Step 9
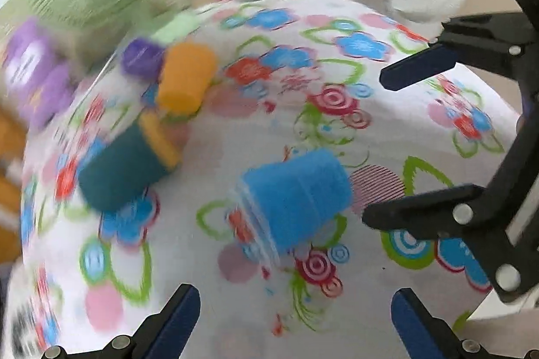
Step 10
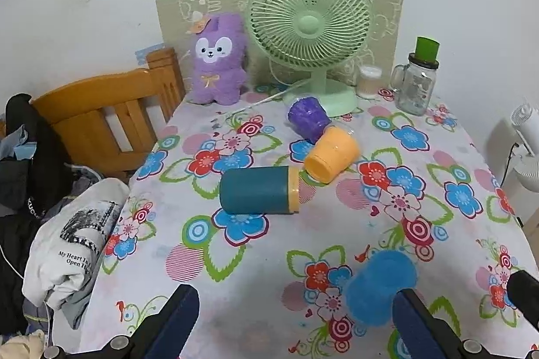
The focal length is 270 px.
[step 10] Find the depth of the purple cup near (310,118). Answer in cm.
About 45.9 cm.
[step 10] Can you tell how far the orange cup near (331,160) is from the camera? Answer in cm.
About 39.3 cm from the camera.
